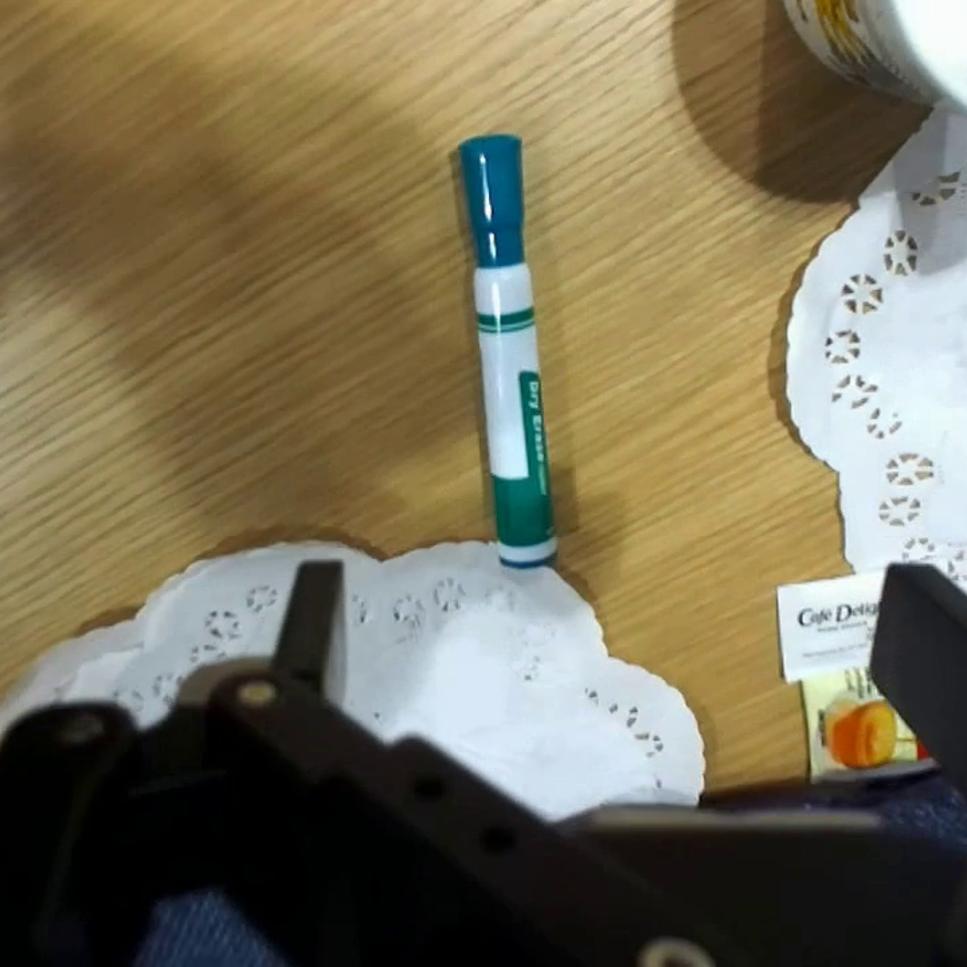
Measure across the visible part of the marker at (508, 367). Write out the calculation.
True size ≈ 13.3 cm
Edge pixels: (488, 136), (527, 567)
Size in pixels = √((527 − 488)² + (567 − 136)²) = 433 px
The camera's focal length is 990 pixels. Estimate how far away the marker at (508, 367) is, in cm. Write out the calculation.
Depth = focal length × true size ÷ size in pixels = 990 × 13.3 ÷ 433 = 30.4 cm
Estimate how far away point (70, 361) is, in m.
0.30
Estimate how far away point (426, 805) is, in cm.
8.9
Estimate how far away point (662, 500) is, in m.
0.32
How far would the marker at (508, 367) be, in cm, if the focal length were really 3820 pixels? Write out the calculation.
Depth = focal length × true size ÷ size in pixels = 3820 × 13.3 ÷ 433 = 117.3 cm
